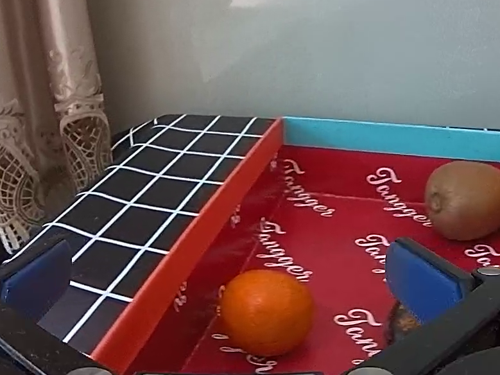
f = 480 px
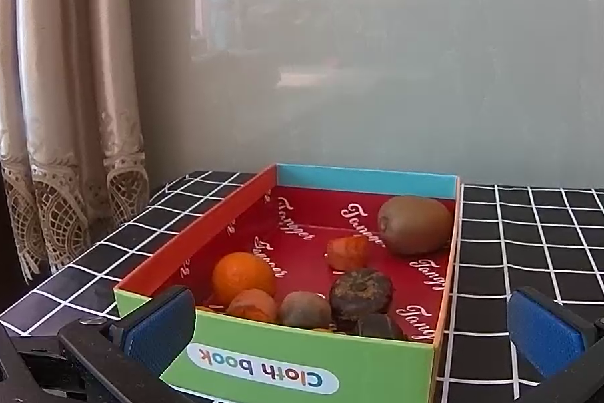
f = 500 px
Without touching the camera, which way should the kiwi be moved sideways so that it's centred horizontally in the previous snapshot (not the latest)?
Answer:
left
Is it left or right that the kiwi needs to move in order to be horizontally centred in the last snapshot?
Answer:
left
